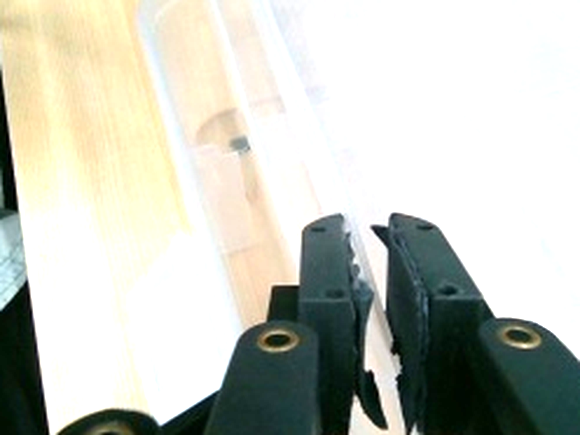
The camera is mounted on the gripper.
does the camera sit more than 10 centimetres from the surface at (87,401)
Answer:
Yes
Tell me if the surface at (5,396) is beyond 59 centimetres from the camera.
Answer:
No
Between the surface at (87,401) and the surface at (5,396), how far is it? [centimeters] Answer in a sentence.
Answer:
It's about 6.9 centimetres.
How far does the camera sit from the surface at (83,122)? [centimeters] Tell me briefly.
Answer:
31.8 centimetres or so.
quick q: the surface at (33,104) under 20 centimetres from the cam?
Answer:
No
